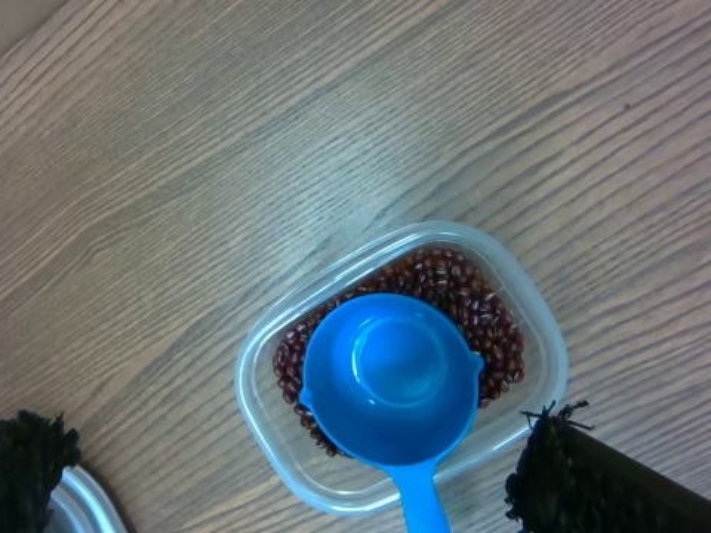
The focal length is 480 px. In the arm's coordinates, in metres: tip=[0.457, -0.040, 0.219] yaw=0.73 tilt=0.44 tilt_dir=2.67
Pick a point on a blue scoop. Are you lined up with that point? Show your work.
Blue scoop: at (391, 361)
Where the gripper would land: (350, 323)
Offset right in the image ≈ 0.022 m
Offset up in the image ≈ -0.024 m
Image right, in the arm's axes = (cos(yaw), sin(yaw)) = (cos(0.73), sin(0.73)) = (0.745, 0.667)
Image up, in the arm's axes = (-sin(yaw), cos(yaw)) = (-0.667, 0.745)
Move = offset right * image right + offset up * image up = 0.022 * (0.745, 0.667) + (-0.024) * (-0.667, 0.745) = (0.032, -0.003) m
Goal = tip + move = (0.457, -0.040) + (0.032, -0.003) = (0.489, -0.043) m
Length of the move = sqrt(0.032^2 + (-0.003)^2) = 0.032 m
Lined up (within 0.02 m)? 0.032 >= 0.02, so no
